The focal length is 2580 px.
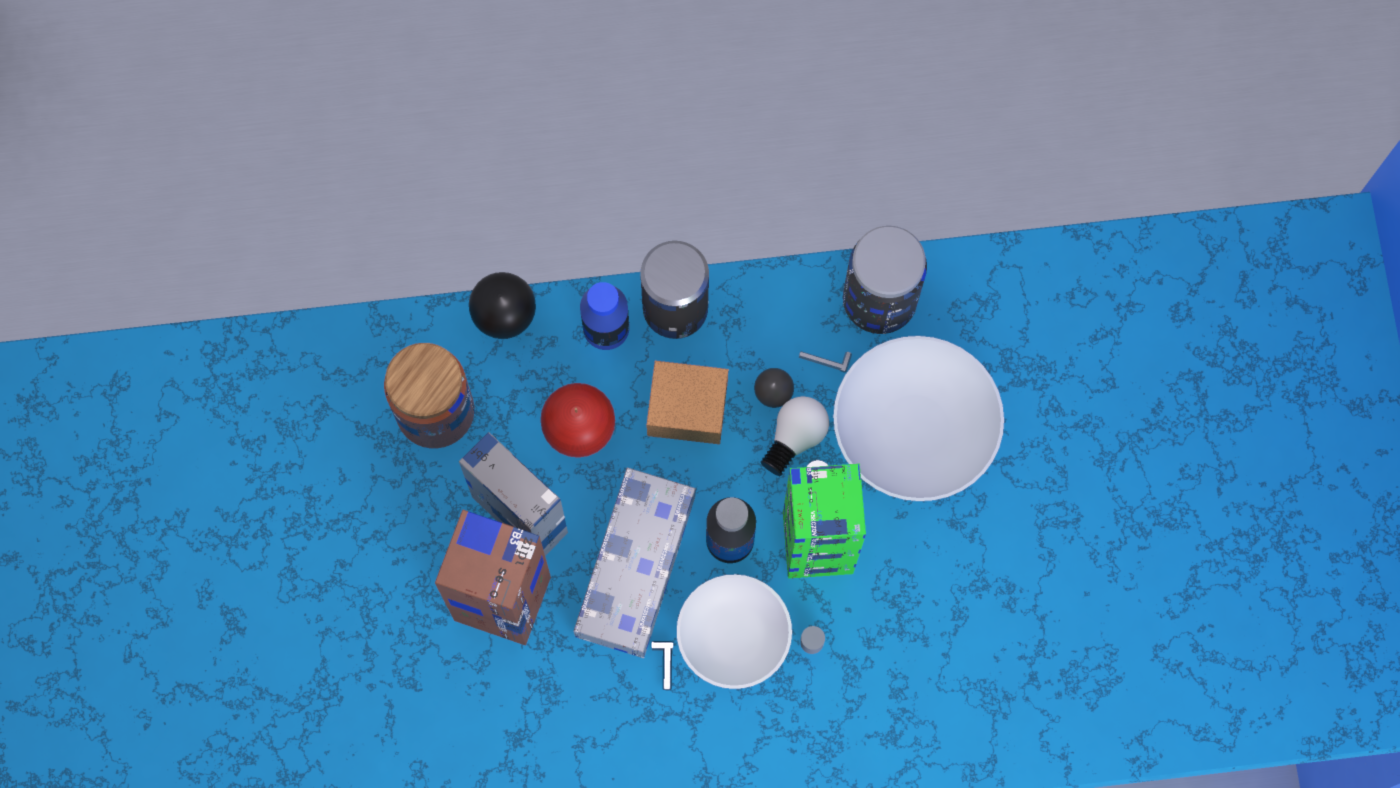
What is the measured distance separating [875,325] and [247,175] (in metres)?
1.157

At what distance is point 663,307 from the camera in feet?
8.158

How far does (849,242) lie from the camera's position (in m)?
3.374

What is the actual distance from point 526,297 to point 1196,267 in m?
0.678

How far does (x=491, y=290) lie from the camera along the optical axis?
8.314ft

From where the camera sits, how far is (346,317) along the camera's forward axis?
259.5 cm

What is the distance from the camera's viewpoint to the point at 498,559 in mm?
2327

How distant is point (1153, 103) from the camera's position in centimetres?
342.5

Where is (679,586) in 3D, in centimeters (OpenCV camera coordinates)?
(-2.0, 18.8, 252.5)

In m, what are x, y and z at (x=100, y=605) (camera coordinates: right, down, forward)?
(-0.585, 0.206, 2.518)

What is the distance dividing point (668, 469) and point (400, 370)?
291mm

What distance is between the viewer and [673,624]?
8.252 ft

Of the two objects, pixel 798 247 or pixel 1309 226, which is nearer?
pixel 1309 226

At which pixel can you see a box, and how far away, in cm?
(823, 520), 234.5 cm

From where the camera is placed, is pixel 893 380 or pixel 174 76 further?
pixel 174 76

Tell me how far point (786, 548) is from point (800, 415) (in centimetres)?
13.0

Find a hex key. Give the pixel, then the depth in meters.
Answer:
(828, 362), 2.578 meters

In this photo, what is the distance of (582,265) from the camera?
3364 mm
